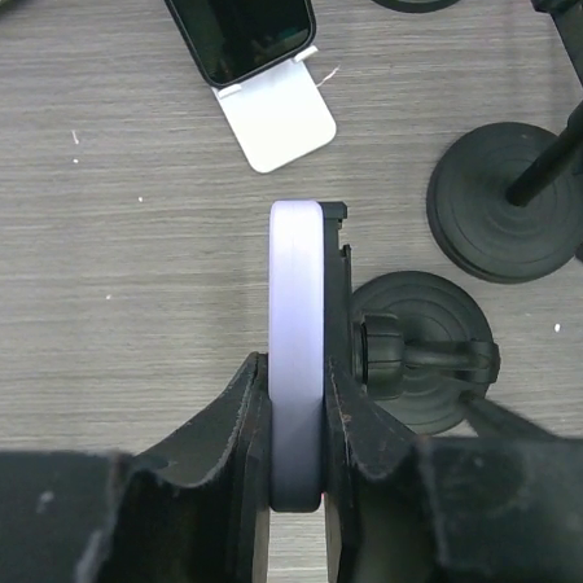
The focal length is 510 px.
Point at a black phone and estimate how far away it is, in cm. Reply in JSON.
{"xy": [237, 35], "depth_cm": 28.7}
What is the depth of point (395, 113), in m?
0.361
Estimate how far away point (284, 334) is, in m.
0.114
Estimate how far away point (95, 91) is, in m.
0.365
